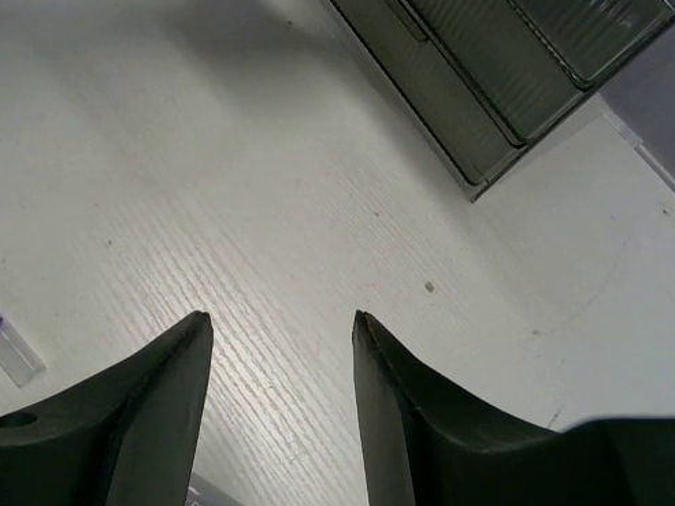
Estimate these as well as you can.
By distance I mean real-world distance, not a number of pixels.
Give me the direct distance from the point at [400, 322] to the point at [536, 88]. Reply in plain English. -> Measured in 3D, the distance from the point at [400, 322] to the point at [536, 88] is 5.8 in.
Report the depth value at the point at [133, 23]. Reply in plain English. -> The point at [133, 23] is at a depth of 13.5 in.
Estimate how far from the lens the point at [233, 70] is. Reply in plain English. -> From where the picture was taken, the point at [233, 70] is about 13.8 in away.
